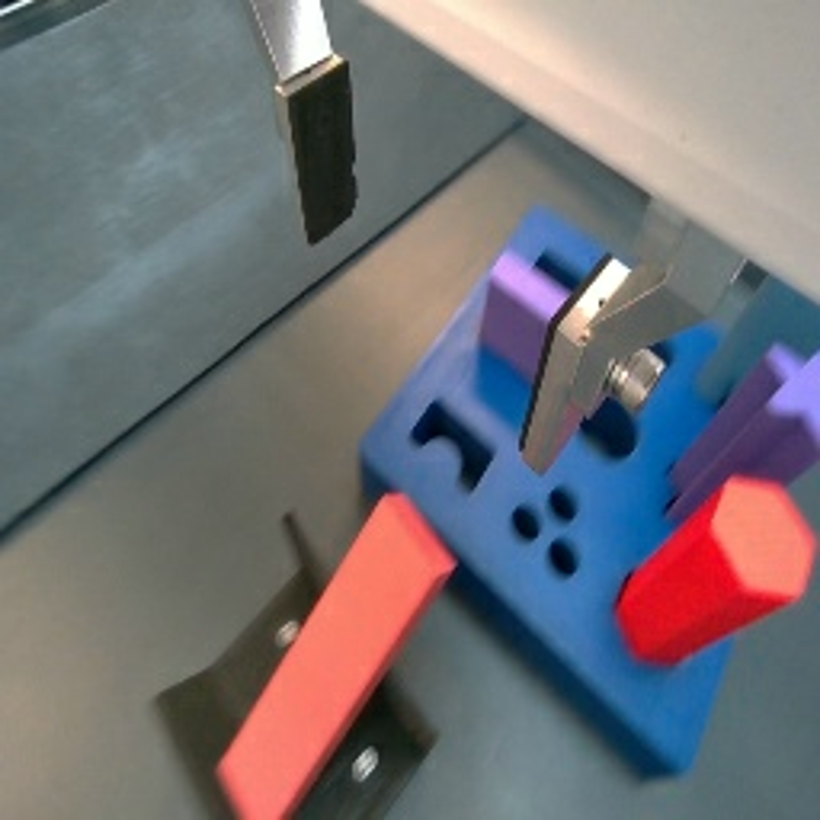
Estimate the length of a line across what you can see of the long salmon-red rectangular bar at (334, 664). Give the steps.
Real span ≈ 4.3 cm
Endpoints: (298, 641), (371, 688)
Apparent span = sqrt((371 - 298)^2 + (688 - 641)^2) = 87 px
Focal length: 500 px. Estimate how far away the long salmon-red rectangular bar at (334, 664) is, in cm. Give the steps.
Depth = focal length * real span / apparent span = 500 * 4.3 / 87 = 24.7 cm
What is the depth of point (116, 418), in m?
0.374
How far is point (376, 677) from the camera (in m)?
0.243
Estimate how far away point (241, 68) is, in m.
0.400
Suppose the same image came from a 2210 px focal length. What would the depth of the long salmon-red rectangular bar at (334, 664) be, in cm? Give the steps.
Depth = focal length * real span / apparent span = 2210 * 4.3 / 87 = 109.2 cm
